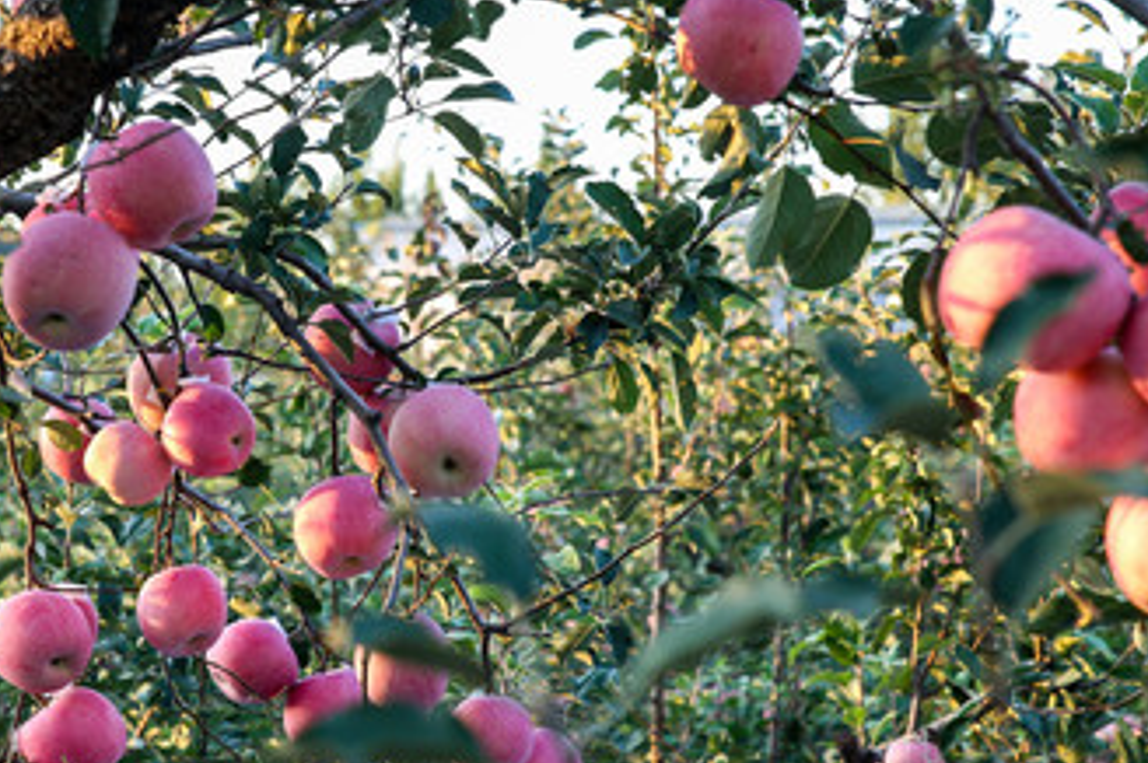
- the green leaf at 484,544 depth from viewpoint (cm): 90.1
- range to the ripe red apple at 1016,271 (cm): 102.0
- the surface at 1086,348 observed depth (cm): 101.5
